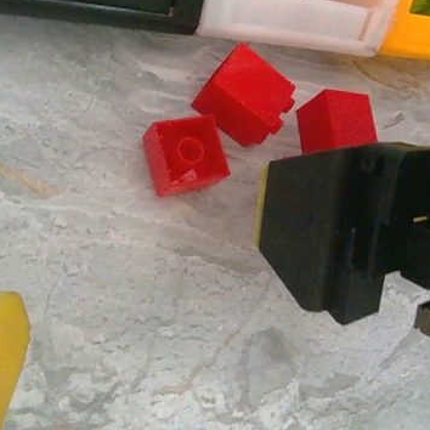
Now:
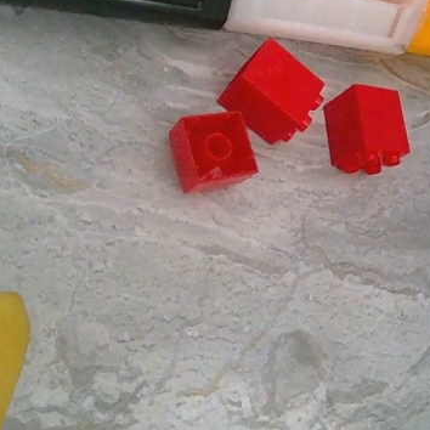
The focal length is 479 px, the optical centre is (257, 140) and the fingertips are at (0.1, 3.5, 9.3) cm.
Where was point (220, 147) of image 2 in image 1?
[192, 151]
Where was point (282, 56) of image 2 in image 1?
[254, 61]
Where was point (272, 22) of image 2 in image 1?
[244, 27]
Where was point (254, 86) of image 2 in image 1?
[226, 91]
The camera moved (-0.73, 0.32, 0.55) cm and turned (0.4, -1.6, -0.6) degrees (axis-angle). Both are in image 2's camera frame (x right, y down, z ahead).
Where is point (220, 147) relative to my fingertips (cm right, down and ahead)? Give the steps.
In image 1: (192, 151)
Lens distortion: small
Without the rotation = (192, 151) rotated by (-0.4, 1.6, 0.6) degrees = (205, 154)
Parallax in x = 205 - 220 = -15 px
Pixels from centre = 205 - 257 = -52 px
Depth = (focal length * move right - pixels from centre * move ahead) / parallax = (479 * (-0.73) - (-52) * 0.55) / (-15) = (-349.67 - (-28.6)) / (-15) = -321.07 / (-15) = 21.4 cm
Right of the camera = (x - centre x) * depth / focal length = (220 - 257) * 21.4 / 479 = -1.7 cm
Down from the camera = (y - centre y) * depth / focal length = (147 - 140) * 21.4 / 479 = 0.3 cm
Offset = (right, down, depth) - fingertips = (-1.7, 0.3, 21.4) - (0.1, 3.5, 9.3) = (-1.8, -3.2, 12.1) cm
If I closed now, would that point be between the fingertips? no
